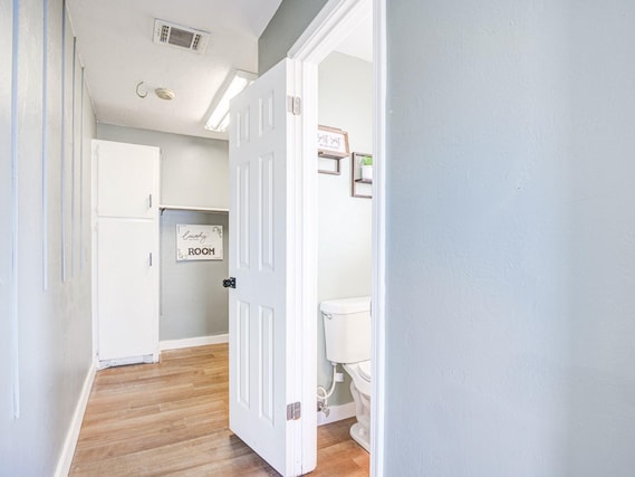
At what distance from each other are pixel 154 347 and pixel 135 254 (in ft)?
3.10

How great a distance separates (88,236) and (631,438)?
3.34 metres

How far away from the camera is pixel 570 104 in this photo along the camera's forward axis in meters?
0.61

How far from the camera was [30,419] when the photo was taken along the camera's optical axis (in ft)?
3.88

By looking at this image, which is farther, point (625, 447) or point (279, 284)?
point (279, 284)

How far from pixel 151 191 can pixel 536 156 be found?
3.44 meters

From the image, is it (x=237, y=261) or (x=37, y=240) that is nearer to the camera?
(x=37, y=240)

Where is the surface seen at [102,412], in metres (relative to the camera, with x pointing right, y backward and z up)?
(-1.49, -2.41, -1.21)

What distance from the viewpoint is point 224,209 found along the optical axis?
13.2ft

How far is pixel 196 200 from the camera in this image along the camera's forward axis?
403cm

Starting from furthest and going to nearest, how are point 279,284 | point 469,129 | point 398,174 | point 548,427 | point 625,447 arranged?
point 279,284 > point 398,174 > point 469,129 > point 548,427 > point 625,447

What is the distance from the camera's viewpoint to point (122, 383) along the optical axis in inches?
115

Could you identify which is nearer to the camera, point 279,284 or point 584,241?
point 584,241

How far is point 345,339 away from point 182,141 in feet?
9.99

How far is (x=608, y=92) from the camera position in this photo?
1.84 feet

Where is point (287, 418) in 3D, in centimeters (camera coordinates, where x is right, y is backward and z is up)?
(-15, -168, -87)

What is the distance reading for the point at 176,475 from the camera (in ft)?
5.74

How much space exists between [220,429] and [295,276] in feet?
4.08

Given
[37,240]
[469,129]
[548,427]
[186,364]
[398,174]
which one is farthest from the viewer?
[186,364]

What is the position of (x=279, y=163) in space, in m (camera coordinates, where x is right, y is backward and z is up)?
(-0.19, -1.72, 0.37)

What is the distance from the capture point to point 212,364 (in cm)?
340

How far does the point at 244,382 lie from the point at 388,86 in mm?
1736

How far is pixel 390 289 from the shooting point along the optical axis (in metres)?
1.03
